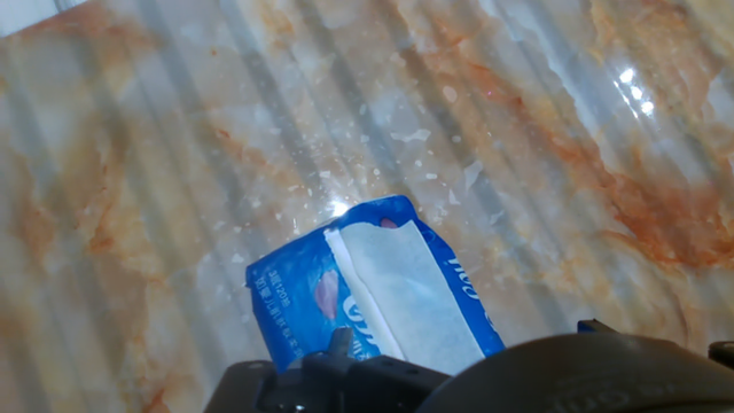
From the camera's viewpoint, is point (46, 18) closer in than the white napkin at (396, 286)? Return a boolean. False
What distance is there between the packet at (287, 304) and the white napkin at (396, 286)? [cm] 5.1
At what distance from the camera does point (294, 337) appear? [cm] 23.6
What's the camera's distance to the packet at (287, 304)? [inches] 9.4
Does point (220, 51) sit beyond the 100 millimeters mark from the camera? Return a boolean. True
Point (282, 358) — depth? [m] 0.241
